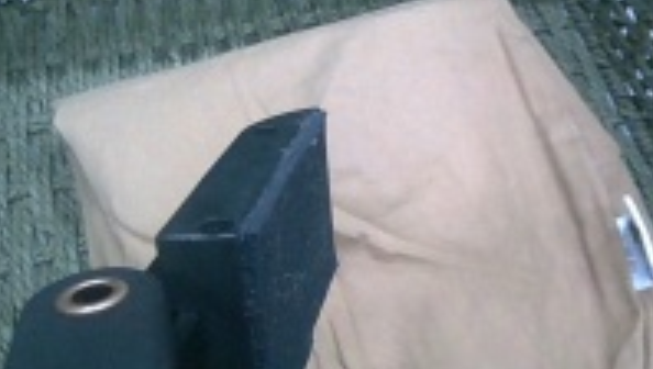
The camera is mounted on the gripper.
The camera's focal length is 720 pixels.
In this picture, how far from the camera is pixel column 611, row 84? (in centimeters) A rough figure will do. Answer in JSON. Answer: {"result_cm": 28}
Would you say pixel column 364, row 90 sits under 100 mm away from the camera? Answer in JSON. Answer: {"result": false}
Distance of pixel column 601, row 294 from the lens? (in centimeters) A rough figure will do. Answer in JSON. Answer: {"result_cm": 20}
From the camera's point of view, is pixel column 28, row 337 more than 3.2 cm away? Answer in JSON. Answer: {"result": true}
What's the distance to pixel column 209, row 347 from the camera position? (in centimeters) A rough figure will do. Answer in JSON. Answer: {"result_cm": 9}
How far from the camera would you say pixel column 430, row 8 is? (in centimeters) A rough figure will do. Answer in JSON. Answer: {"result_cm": 27}
